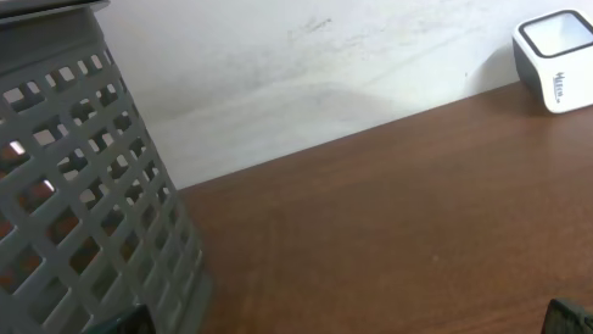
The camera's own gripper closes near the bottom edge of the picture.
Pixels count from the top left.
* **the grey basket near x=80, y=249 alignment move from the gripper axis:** left: 16.7 centimetres; down: 7.1 centimetres
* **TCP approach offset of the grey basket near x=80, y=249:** 12.9 centimetres
